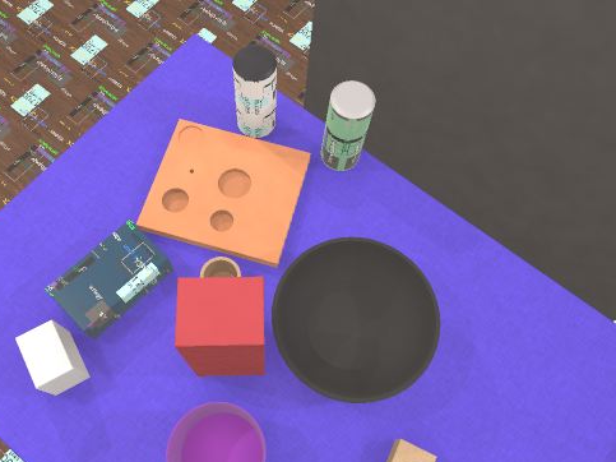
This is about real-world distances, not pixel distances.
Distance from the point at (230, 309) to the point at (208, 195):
260 mm
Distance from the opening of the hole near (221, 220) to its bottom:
13 mm
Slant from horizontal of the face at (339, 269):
50 deg
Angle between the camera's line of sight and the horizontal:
67 deg
